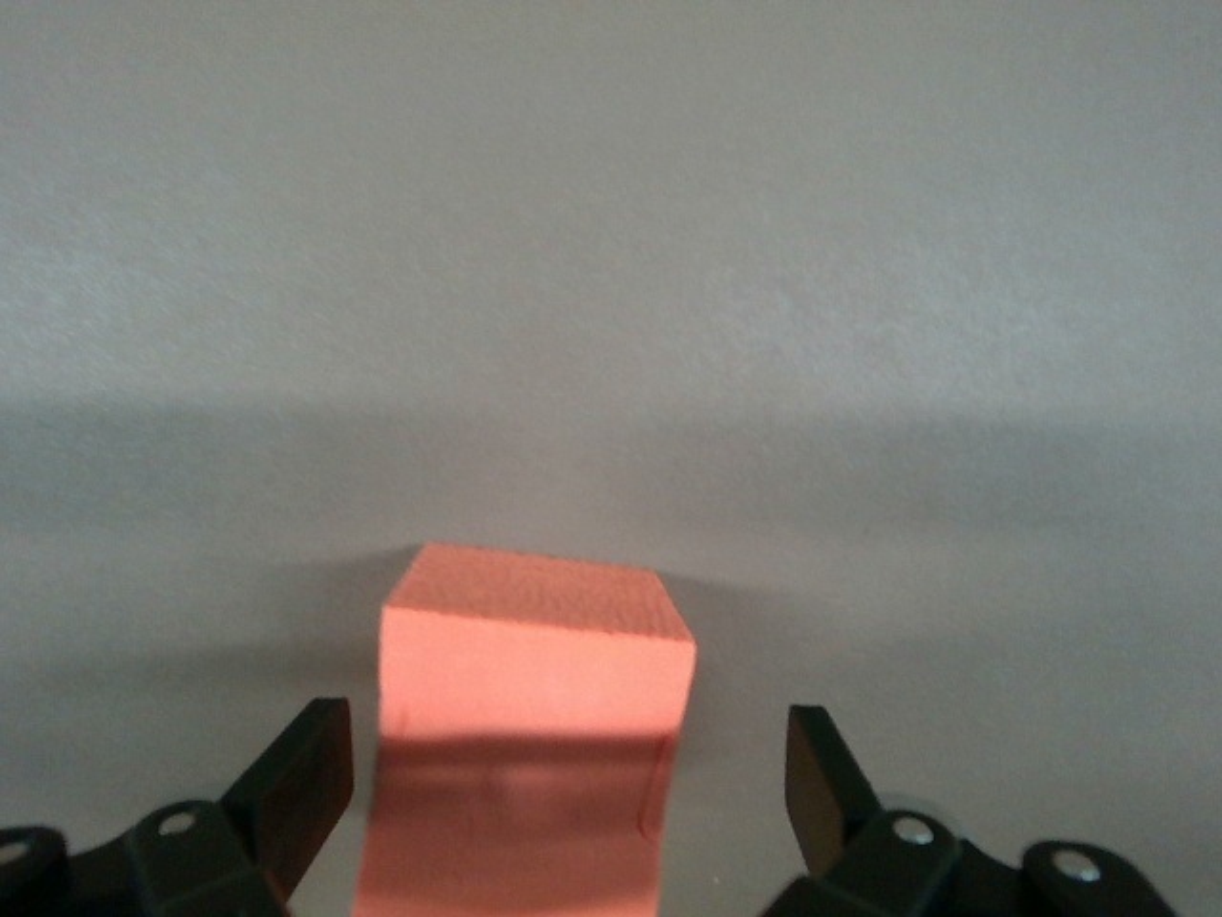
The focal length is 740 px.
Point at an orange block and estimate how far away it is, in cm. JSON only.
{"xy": [537, 673], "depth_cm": 13.2}
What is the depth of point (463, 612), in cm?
13.4
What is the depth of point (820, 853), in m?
0.124
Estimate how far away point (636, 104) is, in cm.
18.1
